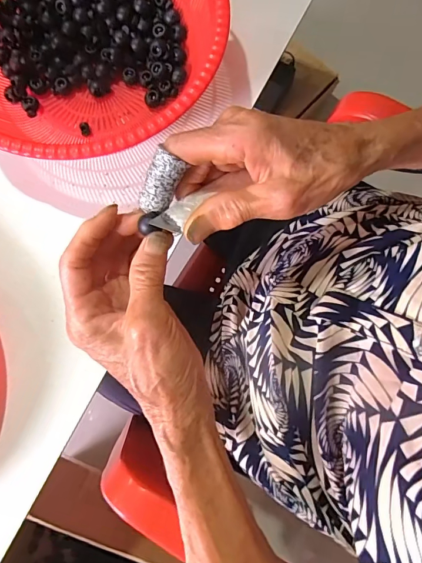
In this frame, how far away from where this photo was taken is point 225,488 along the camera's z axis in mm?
262

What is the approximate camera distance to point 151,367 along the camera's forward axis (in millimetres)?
224

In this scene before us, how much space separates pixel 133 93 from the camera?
347mm

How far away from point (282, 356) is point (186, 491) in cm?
12.0

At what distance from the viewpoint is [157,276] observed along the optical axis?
0.230m

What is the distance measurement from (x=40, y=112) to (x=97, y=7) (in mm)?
108

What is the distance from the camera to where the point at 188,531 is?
0.845ft

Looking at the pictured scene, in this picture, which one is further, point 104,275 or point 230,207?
point 104,275

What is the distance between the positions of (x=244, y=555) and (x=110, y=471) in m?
0.137

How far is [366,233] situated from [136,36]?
0.892ft

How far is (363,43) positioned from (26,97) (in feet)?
5.577

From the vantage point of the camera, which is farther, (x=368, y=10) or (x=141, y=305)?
(x=368, y=10)

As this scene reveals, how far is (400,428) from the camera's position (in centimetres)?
22.9

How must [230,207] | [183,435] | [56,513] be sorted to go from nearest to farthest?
1. [230,207]
2. [183,435]
3. [56,513]

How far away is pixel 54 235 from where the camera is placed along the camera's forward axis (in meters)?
0.339

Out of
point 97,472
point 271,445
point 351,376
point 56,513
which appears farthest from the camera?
point 97,472

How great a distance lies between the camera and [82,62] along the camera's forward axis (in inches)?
13.22

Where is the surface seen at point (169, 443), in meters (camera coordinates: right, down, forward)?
(-0.026, 0.098, 0.243)

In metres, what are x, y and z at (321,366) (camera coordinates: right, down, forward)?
(0.078, 0.059, 0.285)

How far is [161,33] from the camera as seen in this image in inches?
12.91

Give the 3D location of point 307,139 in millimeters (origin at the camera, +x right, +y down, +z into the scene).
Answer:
(53, -80, 209)

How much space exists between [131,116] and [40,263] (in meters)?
0.161

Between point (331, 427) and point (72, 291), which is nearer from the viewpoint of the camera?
point (72, 291)
